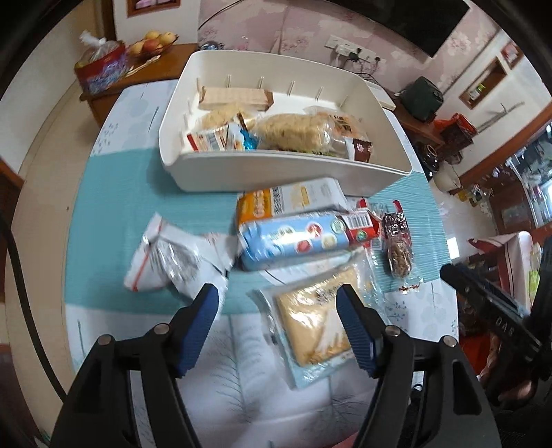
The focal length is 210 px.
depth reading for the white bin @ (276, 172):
22 cm
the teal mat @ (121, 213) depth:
22 cm
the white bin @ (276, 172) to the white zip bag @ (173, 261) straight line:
14 cm
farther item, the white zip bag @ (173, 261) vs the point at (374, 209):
The point at (374, 209)
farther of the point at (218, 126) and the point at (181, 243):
The point at (218, 126)
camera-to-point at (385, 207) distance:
31 cm
